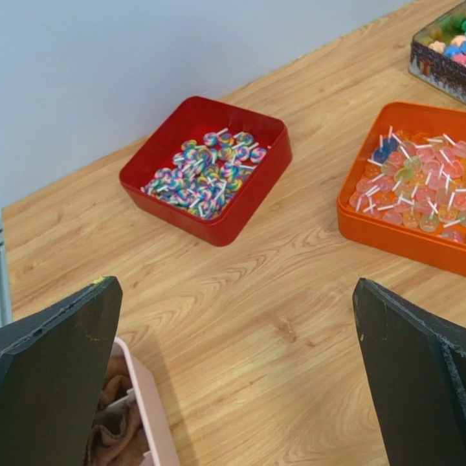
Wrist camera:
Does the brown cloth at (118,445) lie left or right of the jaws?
Left.
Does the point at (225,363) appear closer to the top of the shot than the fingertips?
No.
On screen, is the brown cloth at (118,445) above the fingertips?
No.
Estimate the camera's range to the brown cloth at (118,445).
375 mm.
